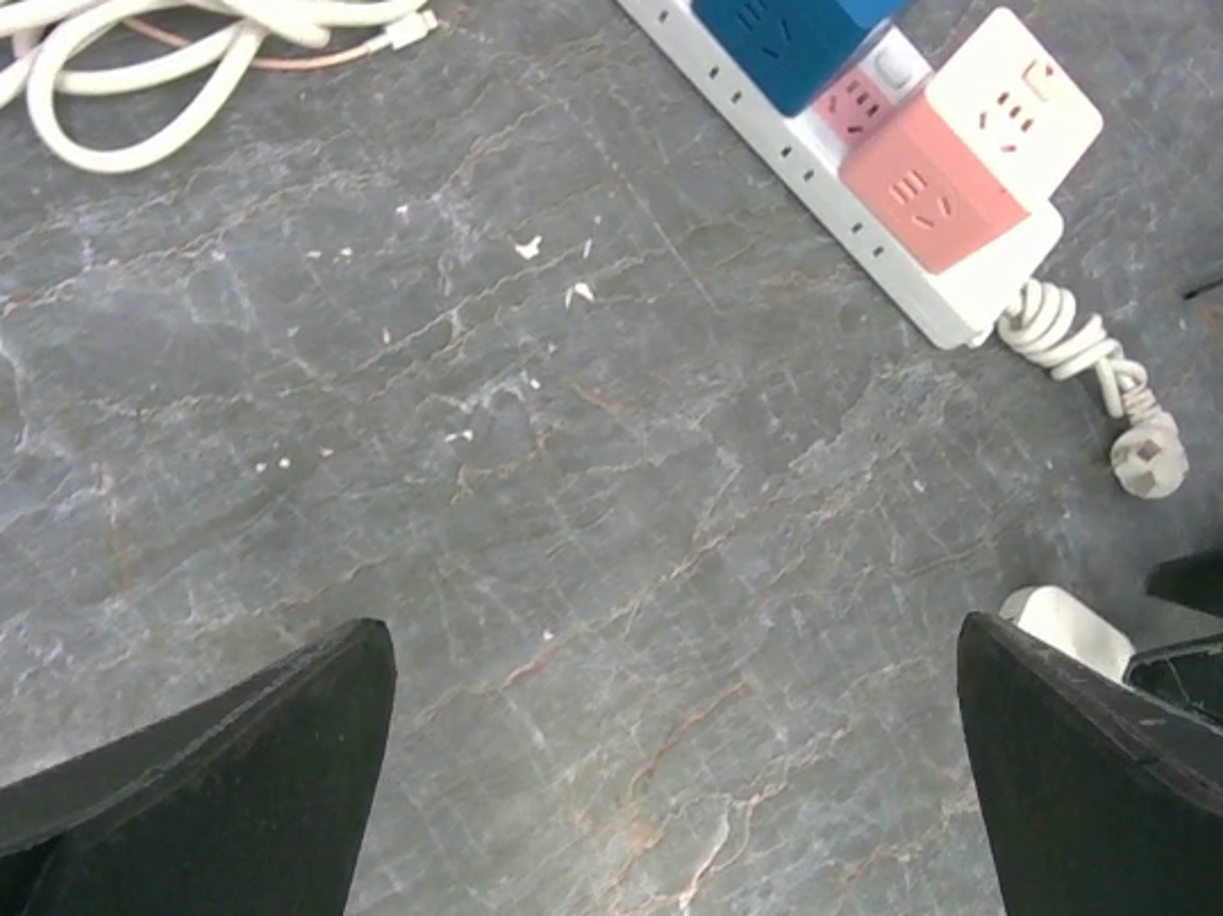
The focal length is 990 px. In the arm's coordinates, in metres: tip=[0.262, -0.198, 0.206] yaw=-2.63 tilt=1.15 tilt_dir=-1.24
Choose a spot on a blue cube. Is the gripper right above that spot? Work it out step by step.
Blue cube: pixel (792, 21)
Spot straight below the gripper: (460, 700)
Offset right in the image ~ 0.092 m
Offset up in the image ~ 0.234 m
Image right, in the arm's axes = (cos(yaw), sin(yaw)) = (cos(-2.63), sin(-2.63)) = (-0.872, -0.490)
Image up, in the arm's axes = (-sin(yaw), cos(yaw)) = (0.490, -0.872)
Move = offset right * image right + offset up * image up = 0.092 * (-0.872, -0.490) + 0.234 * (0.490, -0.872) = (0.034, -0.249) m
New position = tip + move = (0.262, -0.198) + (0.034, -0.249) = (0.296, -0.447) m
Length of the move = sqrt(0.034**2 + (-0.249)**2) = 0.251 m
Lined up (within 0.02 m)? 0.251 >= 0.02, so no
